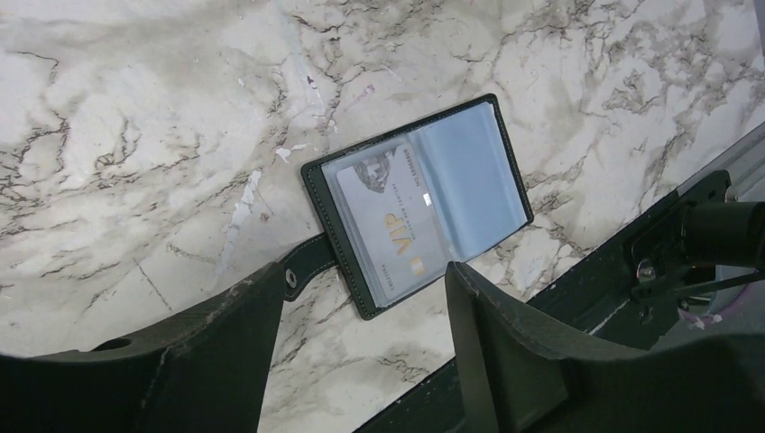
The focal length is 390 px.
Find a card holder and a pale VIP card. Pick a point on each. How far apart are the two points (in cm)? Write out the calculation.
Card holder: pixel (418, 193), depth ≈ 25.3 cm
Pale VIP card: pixel (383, 187), depth ≈ 24.2 cm
Offset across the image ≈ 2.2 cm
Depth offset = 25.3 - 24.2 = 1.1 cm
Total distance = sqrt(offset across the image^2 + depth offset^2) = sqrt(2.2^2 + 1.1^2) = 2.5 cm
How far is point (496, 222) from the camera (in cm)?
28.3
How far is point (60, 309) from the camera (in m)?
0.178
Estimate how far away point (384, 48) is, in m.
0.251
